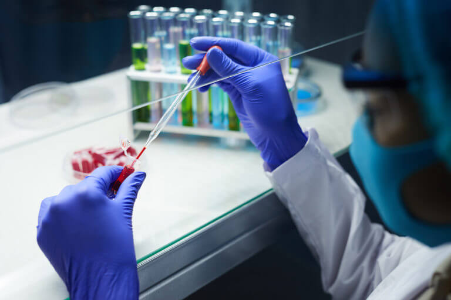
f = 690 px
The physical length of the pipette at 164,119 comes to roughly 189 millimeters.
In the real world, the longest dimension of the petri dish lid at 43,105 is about 96 millimeters.
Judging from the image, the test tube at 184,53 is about 131 millimeters long.
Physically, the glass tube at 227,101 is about 133 millimeters in length.
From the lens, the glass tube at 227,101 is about 822 millimeters away.
